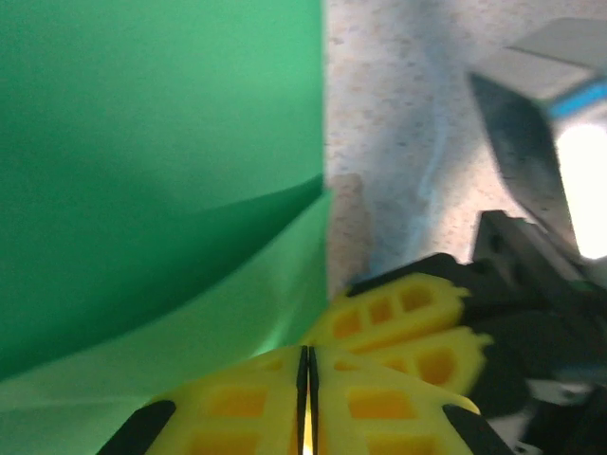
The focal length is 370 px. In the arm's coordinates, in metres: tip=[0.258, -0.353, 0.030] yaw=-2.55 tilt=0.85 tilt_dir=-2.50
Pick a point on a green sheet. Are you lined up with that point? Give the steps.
Green sheet: pixel (163, 198)
Going straight down, the gripper lands at: (259, 329)
Gap right in the picture: about -0.020 m
Gap up in the picture: about 0.045 m
Picture right, in the arm's axes = (cos(yaw), sin(yaw)) = (cos(-2.55), sin(-2.55)) = (-0.830, -0.558)
Picture up, in the arm's axes = (-sin(yaw), cos(yaw)) = (0.558, -0.830)
Move = gap right * picture right + gap up * picture up = -0.020 * (-0.830, -0.558) + 0.045 * (0.558, -0.830) = (0.042, -0.026) m
Target = tip + move = (0.258, -0.353) + (0.042, -0.026) = (0.300, -0.379) m
Length of the move = sqrt(0.042^2 + (-0.026)^2) = 0.049 m
Lined up (within 0.02 m)? 0.049 >= 0.02, so no
